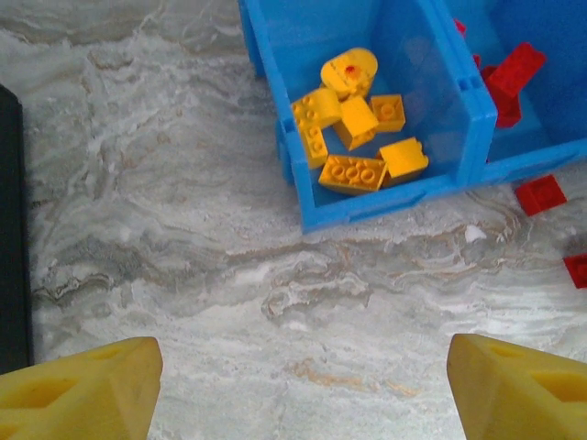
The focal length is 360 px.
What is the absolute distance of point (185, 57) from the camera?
16.32 inches

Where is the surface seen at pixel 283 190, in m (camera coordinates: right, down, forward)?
(-0.015, -0.032, 0.375)

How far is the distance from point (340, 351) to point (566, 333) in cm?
21.9

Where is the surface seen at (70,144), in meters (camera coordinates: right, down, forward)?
(-0.246, -0.082, 0.384)

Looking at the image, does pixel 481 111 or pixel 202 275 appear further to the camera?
pixel 202 275

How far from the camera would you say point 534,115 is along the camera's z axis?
0.398 meters

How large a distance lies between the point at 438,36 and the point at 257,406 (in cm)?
35.4

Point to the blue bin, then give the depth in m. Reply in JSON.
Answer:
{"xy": [384, 203], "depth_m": 0.315}

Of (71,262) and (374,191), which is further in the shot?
(71,262)

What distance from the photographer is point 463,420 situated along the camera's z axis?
0.086 m

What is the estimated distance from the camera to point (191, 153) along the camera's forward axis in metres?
0.384

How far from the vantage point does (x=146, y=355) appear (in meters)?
0.085

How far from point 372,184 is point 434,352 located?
0.551 feet

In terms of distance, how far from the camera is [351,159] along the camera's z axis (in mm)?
357

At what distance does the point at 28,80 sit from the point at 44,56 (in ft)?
0.112

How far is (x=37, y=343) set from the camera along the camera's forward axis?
0.332 m

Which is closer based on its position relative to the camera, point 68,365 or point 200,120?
point 68,365

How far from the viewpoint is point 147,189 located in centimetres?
37.3
